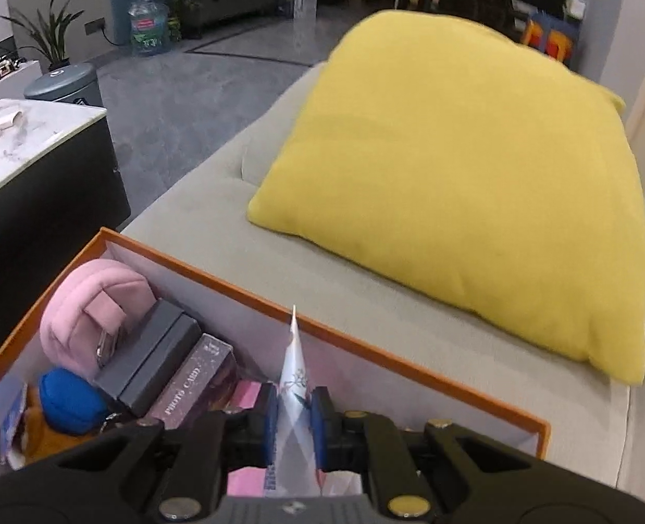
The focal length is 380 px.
Operator: The table located at (15, 145) nearer to the lens than the beige sofa located at (407, 316)?
Robot: nope
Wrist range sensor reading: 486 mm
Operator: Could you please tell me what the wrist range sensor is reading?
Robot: 486 mm
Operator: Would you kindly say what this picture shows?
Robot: It shows a black gripper holding a pointed, mostly white item over an open box of small objects, next to a beige seat with a yellow cushion.
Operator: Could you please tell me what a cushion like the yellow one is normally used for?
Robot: Resting or leaning on comfortably
Operator: What depth does the camera see the spot at pixel (278, 4) at? Answer in a sentence.
Robot: The spot at pixel (278, 4) sits about 342.9 cm away.
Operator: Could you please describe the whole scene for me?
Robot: An open box with an orange rim holds several small items, including a pink zippered pouch and some small boxes, and a black gripper holds a pointed, mostly white item above it. Behind the box is a beige upholstered seat with a large yellow cushion on it. Further back there is a grey floor, a bin, a large water bottle and a potted plant.
